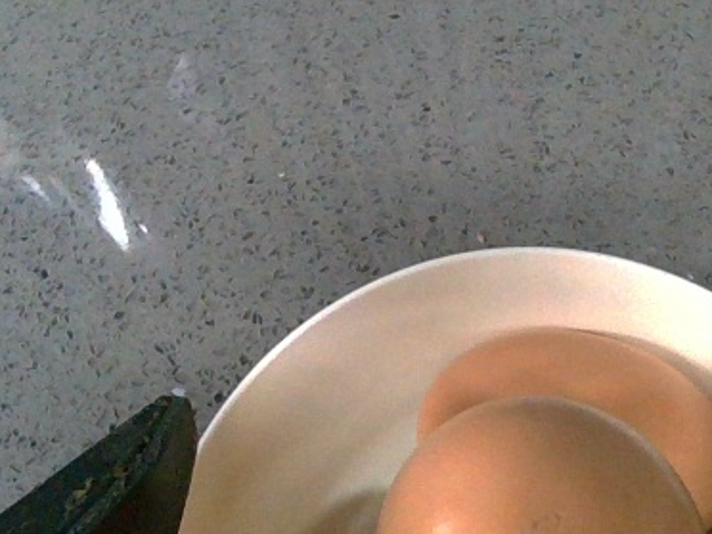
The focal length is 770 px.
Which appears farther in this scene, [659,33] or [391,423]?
[659,33]

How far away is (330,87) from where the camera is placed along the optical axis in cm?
23.3

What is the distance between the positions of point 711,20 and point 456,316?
0.150 metres

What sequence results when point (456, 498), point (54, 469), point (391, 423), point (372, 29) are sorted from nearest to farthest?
point (456, 498)
point (391, 423)
point (54, 469)
point (372, 29)

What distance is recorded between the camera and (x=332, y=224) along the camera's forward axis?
20.5 cm

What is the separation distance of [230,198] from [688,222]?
0.122 meters

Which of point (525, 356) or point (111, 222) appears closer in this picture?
point (525, 356)

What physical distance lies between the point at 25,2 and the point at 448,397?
22.9cm

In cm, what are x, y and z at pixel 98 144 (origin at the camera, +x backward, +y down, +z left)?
(-23.6, -3.7, 7.7)

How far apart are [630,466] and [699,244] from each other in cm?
11.7

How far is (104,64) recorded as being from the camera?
255 millimetres

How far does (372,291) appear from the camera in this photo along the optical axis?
136 mm

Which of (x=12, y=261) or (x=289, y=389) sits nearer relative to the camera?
(x=289, y=389)

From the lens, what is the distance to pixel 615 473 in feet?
0.268

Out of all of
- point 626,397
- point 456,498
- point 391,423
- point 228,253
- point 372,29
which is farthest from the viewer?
point 372,29

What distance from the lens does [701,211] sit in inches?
7.39

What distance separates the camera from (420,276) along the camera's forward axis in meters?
0.136

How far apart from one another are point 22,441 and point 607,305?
138mm

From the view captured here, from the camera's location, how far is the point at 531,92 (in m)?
0.219

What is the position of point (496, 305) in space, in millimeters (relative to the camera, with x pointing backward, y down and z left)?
(-139, 7, -26)

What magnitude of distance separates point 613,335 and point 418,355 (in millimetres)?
36

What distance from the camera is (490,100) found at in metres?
0.220

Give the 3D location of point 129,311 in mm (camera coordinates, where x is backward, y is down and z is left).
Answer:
(-201, 11, 57)
